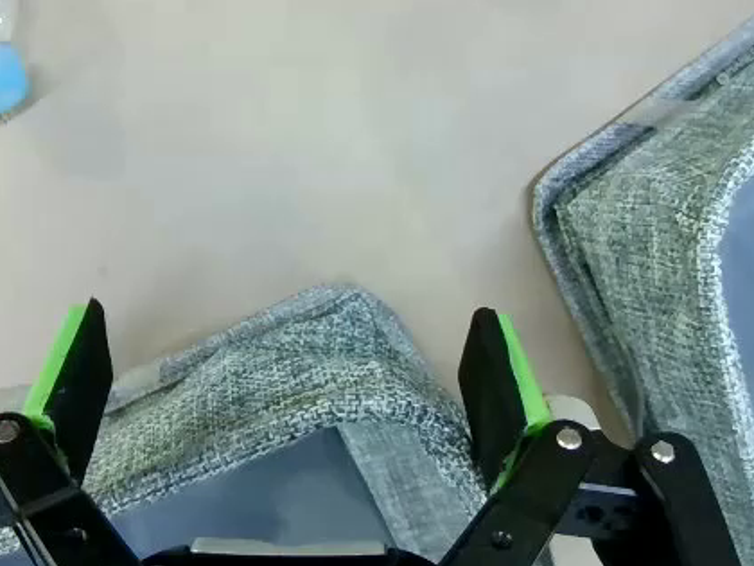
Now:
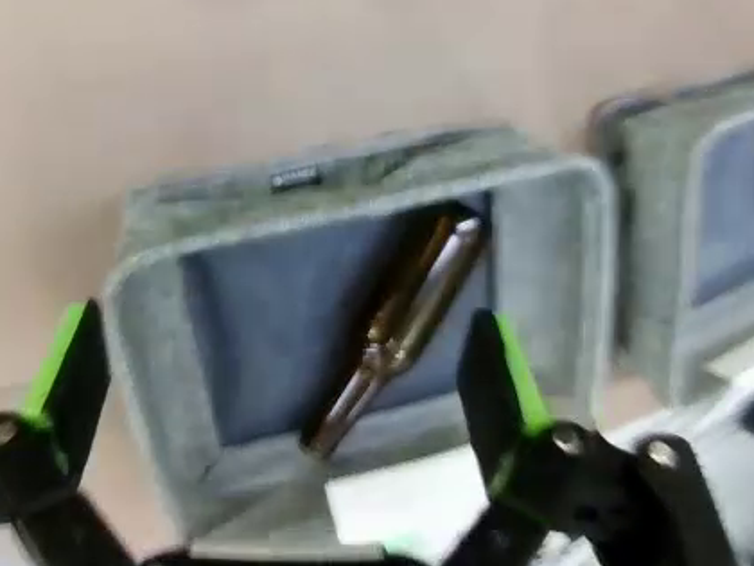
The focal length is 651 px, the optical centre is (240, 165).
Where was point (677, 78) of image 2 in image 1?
[684, 58]
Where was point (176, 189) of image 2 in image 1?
out of view
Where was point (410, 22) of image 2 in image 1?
[114, 173]
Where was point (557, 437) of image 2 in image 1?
on the gripper
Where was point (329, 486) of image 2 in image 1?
out of view
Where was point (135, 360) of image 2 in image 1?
out of view
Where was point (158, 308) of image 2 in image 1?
out of view
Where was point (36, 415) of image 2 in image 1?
on the gripper
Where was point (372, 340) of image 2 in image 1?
out of view
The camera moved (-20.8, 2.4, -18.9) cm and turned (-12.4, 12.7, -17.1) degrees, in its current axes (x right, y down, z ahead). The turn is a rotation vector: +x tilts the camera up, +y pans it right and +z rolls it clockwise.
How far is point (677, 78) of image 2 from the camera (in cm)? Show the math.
Match in image 1: (684, 58)
Lens distortion: too large to triangulate
Estimated depth: about 44.1 cm
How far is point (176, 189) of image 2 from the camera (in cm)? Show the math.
Match in image 1: out of view, so can't triangulate
Estimated depth: about 42.0 cm
